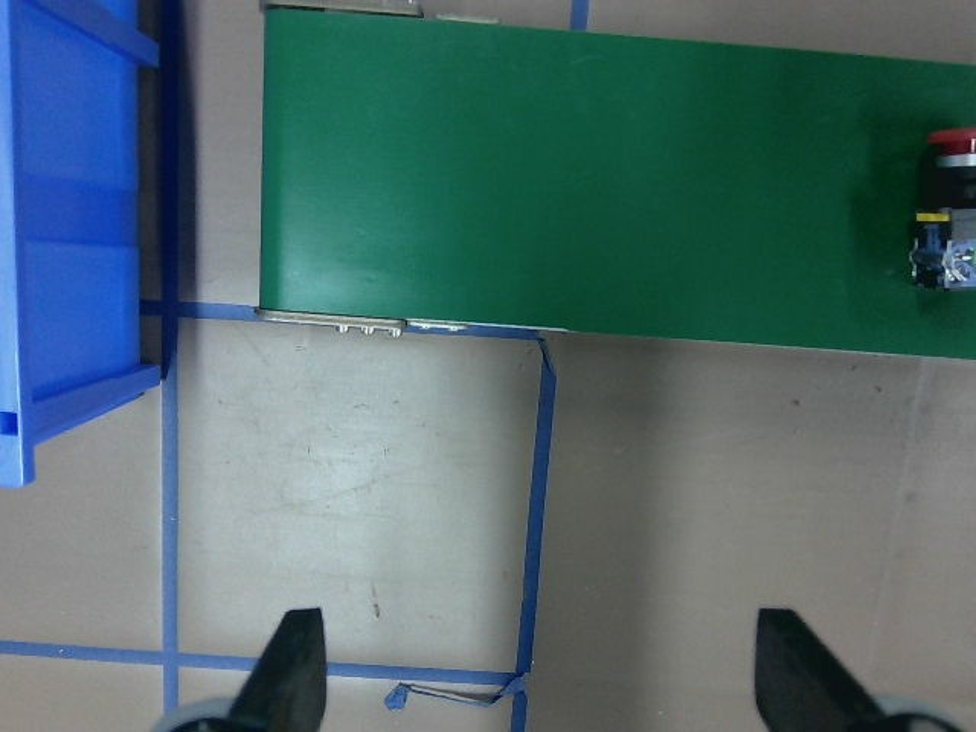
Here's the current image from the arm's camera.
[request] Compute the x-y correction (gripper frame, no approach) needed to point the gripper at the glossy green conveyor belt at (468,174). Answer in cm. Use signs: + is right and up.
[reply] -2.6, 13.4
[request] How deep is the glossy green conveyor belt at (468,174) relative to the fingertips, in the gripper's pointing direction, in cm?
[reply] 22.4
